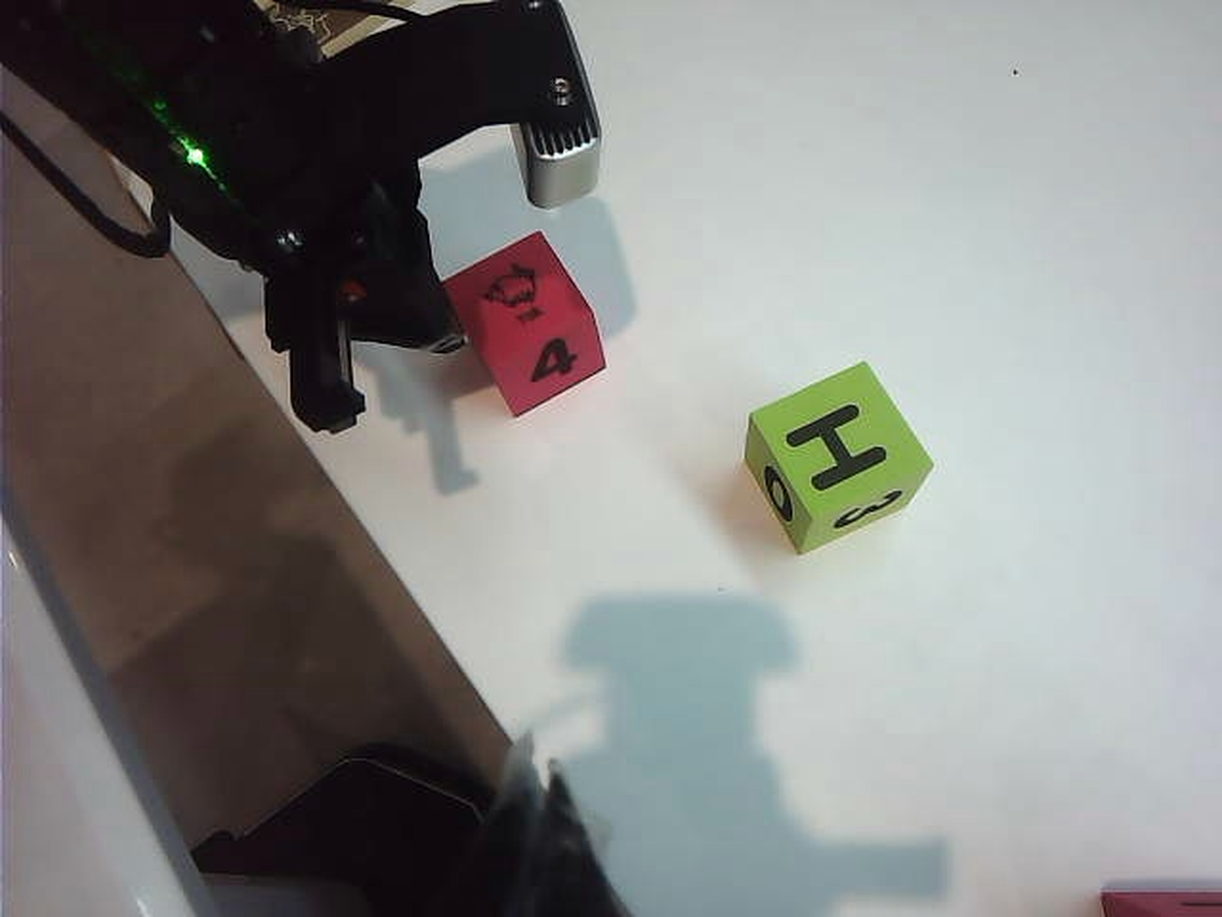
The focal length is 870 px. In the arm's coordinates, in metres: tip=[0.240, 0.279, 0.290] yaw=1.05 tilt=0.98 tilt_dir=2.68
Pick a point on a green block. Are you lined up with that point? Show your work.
Green block: pixel (837, 459)
Spot straight below the gripper: (658, 837)
Gap right in the image ≈ 0.070 m
Gap up in the image ≈ 0.133 m
Image right, in the arm's axes = (cos(yaw), sin(yaw)) = (cos(1.05), sin(1.05)) = (0.498, 0.867)
Image up, in the arm's axes = (-sin(yaw), cos(yaw)) = (-0.867, 0.498)
Move = gap right · image right + gap up · image up = 0.070 · (0.498, 0.867) + 0.133 · (-0.867, 0.498) = (-0.080, 0.127) m
Target = tip + move = (0.240, 0.279) + (-0.080, 0.127) = (0.160, 0.406) m
Distance to move = √((-0.080)² + 0.127²) = 0.150 m
Lined up (within 0.02 m)? 0.150 ≥ 0.02, so no
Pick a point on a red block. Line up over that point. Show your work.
Red block: pixel (524, 314)
Spot straight below the gripper: (658, 837)
Gap right in the image ≈ -0.054 m
Gap up in the image ≈ 0.199 m
Image right, in the arm's axes = (cos(yaw), sin(yaw)) = (cos(1.05), sin(1.05)) = (0.498, 0.867)
Image up, in the arm's axes = (-sin(yaw), cos(yaw)) = (-0.867, 0.498)
Move = gap right · image right + gap up · image up = -0.054 · (0.498, 0.867) + 0.199 · (-0.867, 0.498) = (-0.199, 0.052) m
Target = tip + move = (0.240, 0.279) + (-0.199, 0.052) = (0.041, 0.331) m
Distance to move = √((-0.199)² + 0.052²) = 0.206 m
Already lined up (within 0.02 m)? 0.206 ≥ 0.02, so no
